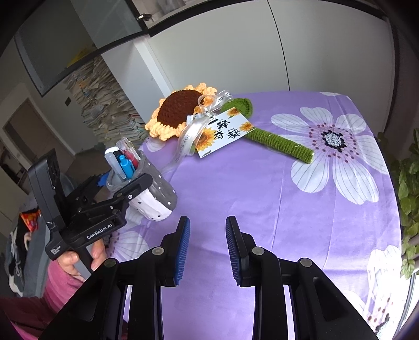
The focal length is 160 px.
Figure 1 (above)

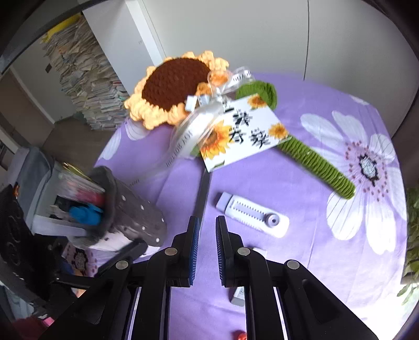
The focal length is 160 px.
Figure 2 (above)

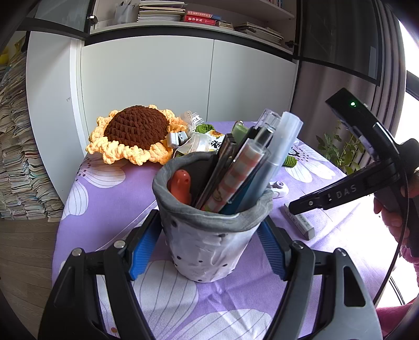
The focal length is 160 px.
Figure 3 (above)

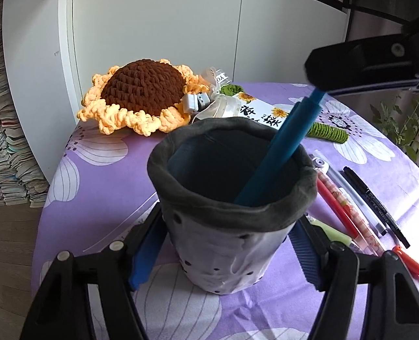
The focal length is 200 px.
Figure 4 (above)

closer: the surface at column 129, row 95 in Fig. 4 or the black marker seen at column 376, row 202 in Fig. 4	The black marker seen at column 376, row 202 in Fig. 4
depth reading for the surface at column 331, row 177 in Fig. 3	29.8 centimeters
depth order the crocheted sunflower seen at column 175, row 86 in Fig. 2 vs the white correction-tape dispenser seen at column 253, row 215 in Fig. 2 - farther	The crocheted sunflower
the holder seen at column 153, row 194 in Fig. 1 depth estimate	21.9 centimeters
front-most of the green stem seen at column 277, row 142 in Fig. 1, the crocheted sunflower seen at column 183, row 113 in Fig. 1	The green stem
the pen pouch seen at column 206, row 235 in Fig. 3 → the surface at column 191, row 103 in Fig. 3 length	64.1 centimeters
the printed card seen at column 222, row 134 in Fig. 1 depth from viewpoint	28.7 centimeters
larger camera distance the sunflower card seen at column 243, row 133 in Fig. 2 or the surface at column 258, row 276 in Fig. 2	The sunflower card seen at column 243, row 133 in Fig. 2
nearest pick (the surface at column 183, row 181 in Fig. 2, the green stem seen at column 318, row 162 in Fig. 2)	The green stem seen at column 318, row 162 in Fig. 2
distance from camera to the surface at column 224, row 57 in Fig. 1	50.3 centimeters
